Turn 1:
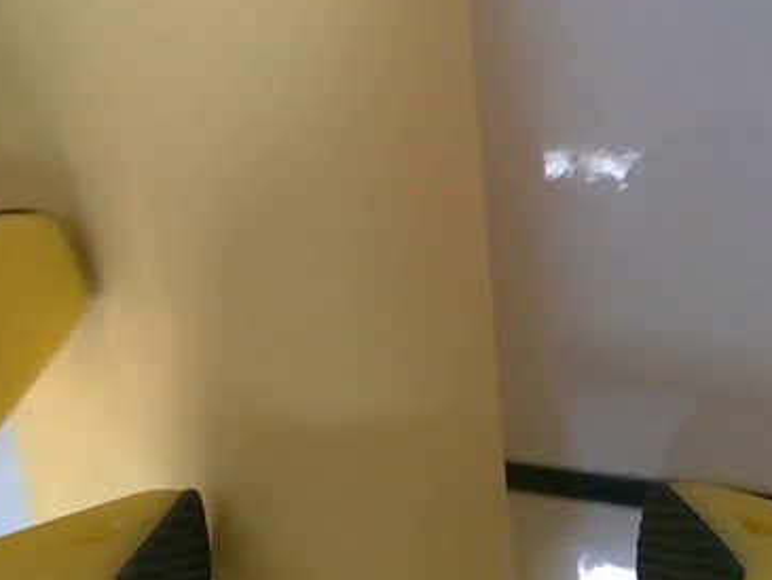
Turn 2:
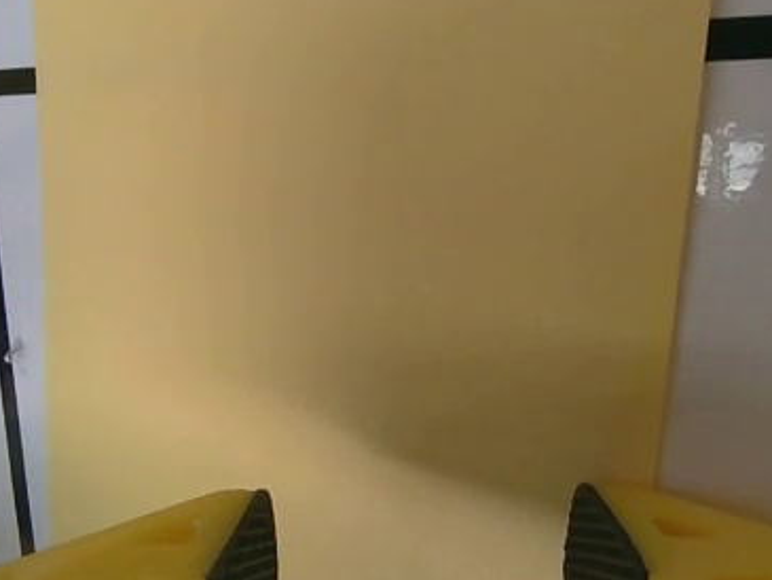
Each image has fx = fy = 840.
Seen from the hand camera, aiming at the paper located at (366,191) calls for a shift up.
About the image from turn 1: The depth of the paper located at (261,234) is 10.3 centimetres.
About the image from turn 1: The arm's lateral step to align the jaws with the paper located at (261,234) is 2.0 centimetres to the left.
